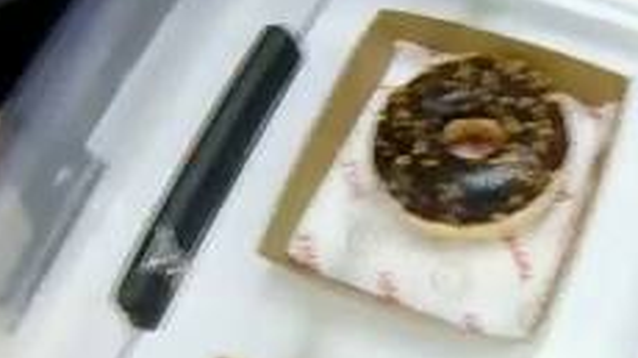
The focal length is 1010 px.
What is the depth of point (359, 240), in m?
0.463
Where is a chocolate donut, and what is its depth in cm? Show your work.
Position in the image: (475, 137)
Edges: (375, 147), (567, 147)
Size in pixels = 567 - 375 = 192 px
Real size ~ 8.6 cm
Depth = focal length * real size / size in pixels = 1010 * 8.6 / 192 = 45.2 cm
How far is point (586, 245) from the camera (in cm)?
45.7
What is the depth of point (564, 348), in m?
0.440
